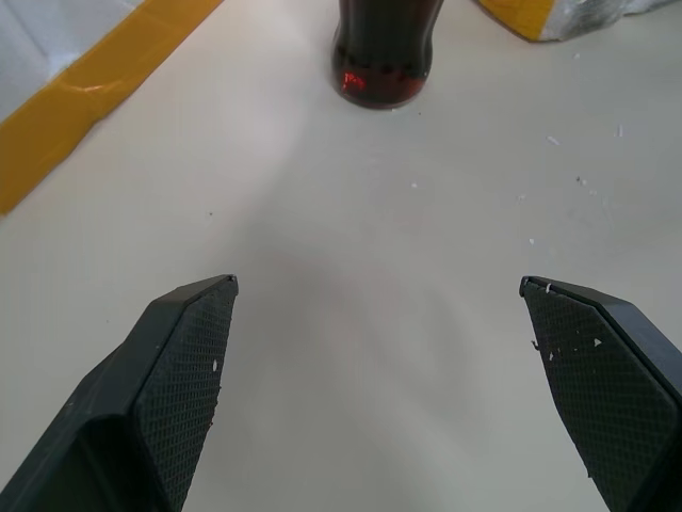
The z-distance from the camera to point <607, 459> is 69 mm.
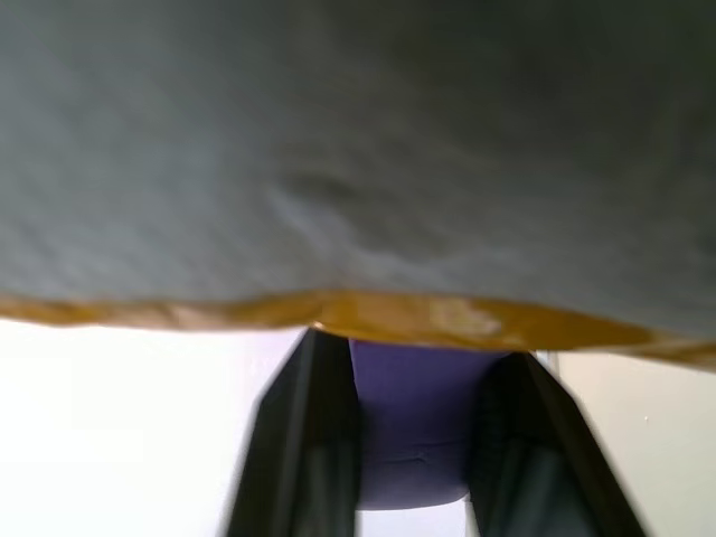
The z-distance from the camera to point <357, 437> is 70 mm.
